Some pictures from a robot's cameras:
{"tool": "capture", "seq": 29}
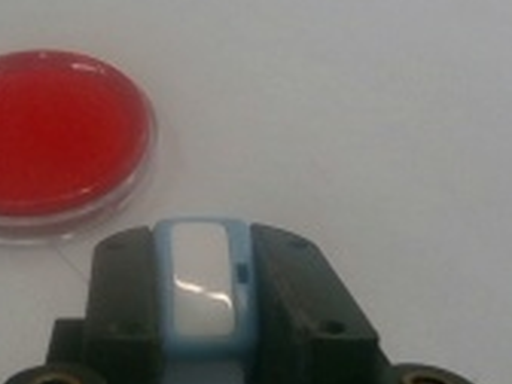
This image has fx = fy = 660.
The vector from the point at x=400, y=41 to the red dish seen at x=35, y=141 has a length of 15.6 cm.
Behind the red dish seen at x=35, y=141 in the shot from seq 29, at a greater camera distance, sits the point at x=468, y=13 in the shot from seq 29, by 9.9 cm.
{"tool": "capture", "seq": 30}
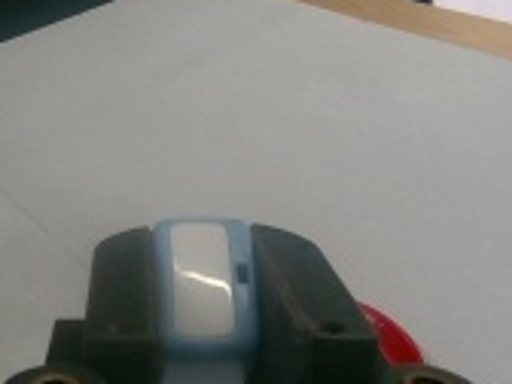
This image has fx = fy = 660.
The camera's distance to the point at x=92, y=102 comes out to 42.0 cm.
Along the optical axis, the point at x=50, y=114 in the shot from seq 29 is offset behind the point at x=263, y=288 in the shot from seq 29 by 12.5 cm.
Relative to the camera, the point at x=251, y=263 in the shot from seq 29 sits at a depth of 9.6 cm.
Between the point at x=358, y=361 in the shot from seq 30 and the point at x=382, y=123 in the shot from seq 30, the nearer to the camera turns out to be the point at x=358, y=361 in the shot from seq 30.
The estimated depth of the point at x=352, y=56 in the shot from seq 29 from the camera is 27.5 cm.
